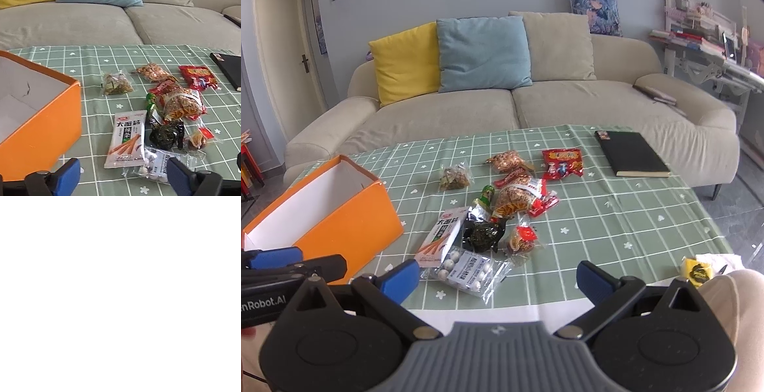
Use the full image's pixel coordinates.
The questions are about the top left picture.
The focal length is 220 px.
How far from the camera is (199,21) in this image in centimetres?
95.1

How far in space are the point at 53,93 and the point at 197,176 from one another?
30.1 cm

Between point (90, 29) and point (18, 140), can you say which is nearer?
point (18, 140)

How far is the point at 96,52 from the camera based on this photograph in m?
0.639

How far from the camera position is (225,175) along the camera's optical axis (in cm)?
33.4

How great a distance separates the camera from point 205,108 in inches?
18.52

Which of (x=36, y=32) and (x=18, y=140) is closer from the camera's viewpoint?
(x=18, y=140)

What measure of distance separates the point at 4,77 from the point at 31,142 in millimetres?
232

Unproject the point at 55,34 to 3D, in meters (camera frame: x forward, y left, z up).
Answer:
(0.724, 0.224, 0.221)

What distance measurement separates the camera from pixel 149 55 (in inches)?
25.63

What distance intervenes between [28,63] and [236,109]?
46.0 centimetres

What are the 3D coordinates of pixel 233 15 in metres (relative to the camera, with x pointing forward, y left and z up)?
(1.223, -0.719, 0.535)

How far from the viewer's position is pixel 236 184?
0.086 metres

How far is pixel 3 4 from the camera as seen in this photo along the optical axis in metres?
0.994

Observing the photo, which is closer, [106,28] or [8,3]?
[106,28]

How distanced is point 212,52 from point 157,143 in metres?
0.473

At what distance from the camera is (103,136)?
387mm
